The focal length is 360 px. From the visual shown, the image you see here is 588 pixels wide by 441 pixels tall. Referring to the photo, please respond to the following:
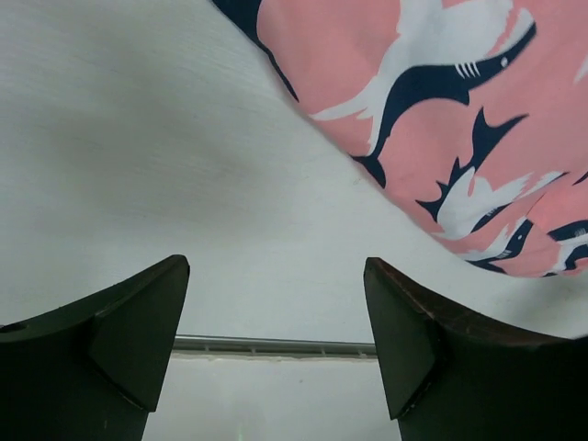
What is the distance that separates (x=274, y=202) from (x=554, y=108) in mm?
197

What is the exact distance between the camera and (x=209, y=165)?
8.83 inches

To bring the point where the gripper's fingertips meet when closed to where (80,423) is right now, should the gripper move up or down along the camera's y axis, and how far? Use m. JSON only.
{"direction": "down", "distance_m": 0.027}

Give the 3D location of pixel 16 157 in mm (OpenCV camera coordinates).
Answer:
(-146, -36, 192)

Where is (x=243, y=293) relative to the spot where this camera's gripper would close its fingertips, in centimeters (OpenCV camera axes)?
(-3.3, 4.4, 16.8)

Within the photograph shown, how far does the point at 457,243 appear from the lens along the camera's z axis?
30.3 cm

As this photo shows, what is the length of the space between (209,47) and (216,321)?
0.784 feet

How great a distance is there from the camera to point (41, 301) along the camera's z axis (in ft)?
0.87

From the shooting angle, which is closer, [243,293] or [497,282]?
[243,293]

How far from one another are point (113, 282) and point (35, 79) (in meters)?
0.15

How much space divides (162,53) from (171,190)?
83 millimetres

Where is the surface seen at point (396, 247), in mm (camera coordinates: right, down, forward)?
(99, 21, 325)

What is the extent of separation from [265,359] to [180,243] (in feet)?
0.66

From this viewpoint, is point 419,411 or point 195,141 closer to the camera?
point 419,411

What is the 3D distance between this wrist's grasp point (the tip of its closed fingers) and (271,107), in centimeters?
10.3

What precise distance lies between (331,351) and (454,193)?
0.844 ft

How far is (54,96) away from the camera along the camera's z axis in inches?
6.96

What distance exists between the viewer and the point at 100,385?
8.3 centimetres

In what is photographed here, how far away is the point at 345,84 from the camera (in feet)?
0.64

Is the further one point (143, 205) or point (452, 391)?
point (143, 205)

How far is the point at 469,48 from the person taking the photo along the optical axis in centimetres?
20.0

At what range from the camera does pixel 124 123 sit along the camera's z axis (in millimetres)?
194

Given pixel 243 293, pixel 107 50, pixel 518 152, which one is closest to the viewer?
pixel 107 50

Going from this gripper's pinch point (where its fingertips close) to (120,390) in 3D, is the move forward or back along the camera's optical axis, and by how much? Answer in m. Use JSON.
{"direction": "back", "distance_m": 0.056}

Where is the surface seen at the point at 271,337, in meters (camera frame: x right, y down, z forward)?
(-0.016, 0.119, 0.379)

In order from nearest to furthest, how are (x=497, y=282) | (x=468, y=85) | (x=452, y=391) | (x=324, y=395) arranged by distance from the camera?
1. (x=452, y=391)
2. (x=468, y=85)
3. (x=497, y=282)
4. (x=324, y=395)

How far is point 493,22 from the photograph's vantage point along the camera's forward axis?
0.20m
